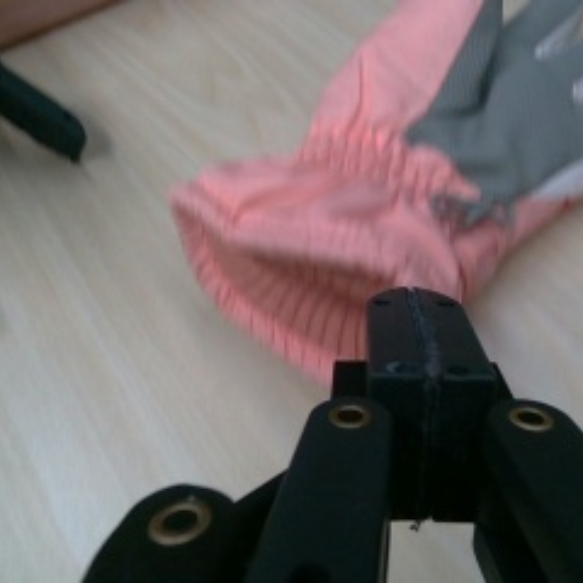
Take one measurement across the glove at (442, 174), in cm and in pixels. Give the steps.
Physical span ≈ 8.7 cm
Edges: (350, 59), (506, 254)
Span in pixels = √((506 - 350)² + (254 - 59)²) = 250 px
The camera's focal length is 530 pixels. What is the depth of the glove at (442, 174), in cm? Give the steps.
Distance from the camera = focal length × physical span / span in pixels = 530 × 8.7 / 250 = 18.4 cm
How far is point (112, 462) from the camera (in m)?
0.160
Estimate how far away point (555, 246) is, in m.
0.194
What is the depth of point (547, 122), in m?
0.187
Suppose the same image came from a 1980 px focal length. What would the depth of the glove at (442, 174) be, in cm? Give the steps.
Distance from the camera = focal length × physical span / span in pixels = 1980 × 8.7 / 250 = 68.9 cm
